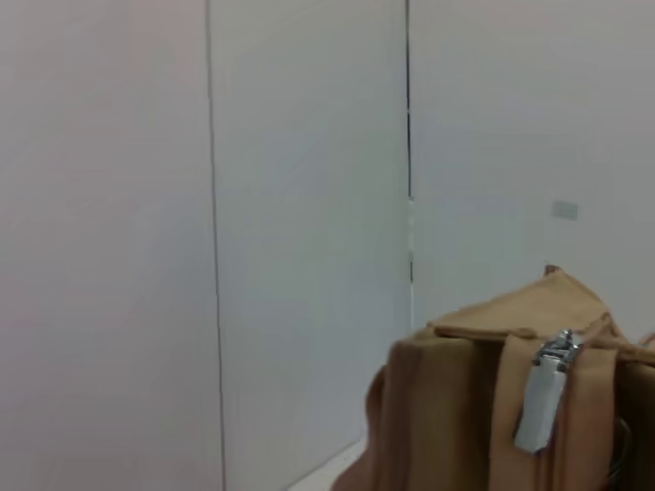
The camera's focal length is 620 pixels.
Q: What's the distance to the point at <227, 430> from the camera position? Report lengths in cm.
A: 53.9 cm
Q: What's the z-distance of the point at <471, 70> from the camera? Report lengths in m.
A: 0.787 m
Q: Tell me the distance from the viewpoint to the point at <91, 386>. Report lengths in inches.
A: 16.3 in
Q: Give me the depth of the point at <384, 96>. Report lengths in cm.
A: 76.2 cm
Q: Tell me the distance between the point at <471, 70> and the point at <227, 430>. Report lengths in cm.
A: 52.8 cm
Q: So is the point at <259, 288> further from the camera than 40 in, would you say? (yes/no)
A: no
